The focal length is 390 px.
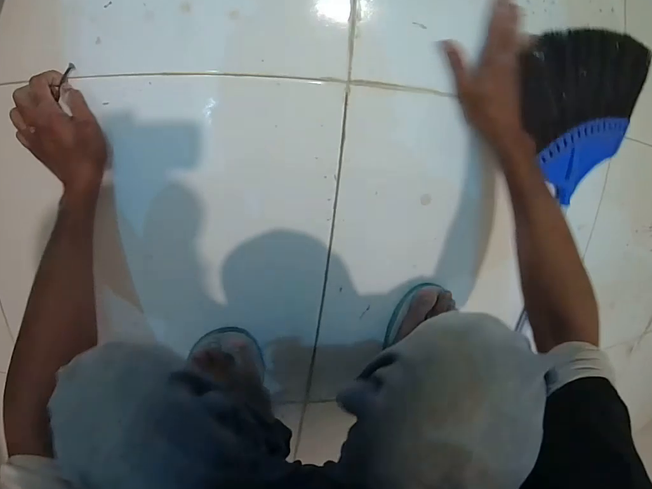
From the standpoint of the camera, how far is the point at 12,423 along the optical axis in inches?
8.26

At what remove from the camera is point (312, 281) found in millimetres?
520

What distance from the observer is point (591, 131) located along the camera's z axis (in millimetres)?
487

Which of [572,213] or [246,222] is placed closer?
[246,222]

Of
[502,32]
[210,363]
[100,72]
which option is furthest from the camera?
[210,363]

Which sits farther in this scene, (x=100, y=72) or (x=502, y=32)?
(x=502, y=32)

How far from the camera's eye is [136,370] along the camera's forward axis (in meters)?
0.187

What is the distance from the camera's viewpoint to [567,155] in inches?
19.51

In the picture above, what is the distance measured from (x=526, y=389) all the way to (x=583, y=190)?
52.9 centimetres

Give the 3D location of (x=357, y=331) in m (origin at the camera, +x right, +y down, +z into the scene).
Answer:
(0.048, 0.129, 0.575)

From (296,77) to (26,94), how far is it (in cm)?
30.7

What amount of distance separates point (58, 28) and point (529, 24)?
588mm

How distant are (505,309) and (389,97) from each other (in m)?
0.383

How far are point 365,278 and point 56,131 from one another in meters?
0.423

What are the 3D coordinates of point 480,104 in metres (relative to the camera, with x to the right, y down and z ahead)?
(0.193, -0.163, 0.427)

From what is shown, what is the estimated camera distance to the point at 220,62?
0.378 metres

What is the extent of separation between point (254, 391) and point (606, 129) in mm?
689

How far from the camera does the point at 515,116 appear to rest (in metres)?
0.413

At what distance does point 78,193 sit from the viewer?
0.340 metres

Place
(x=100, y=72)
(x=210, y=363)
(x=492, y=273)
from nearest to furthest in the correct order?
(x=100, y=72) < (x=210, y=363) < (x=492, y=273)

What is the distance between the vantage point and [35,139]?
0.326 m

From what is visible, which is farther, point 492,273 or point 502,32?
point 492,273

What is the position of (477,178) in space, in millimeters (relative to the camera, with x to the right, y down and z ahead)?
(208, -86, 501)
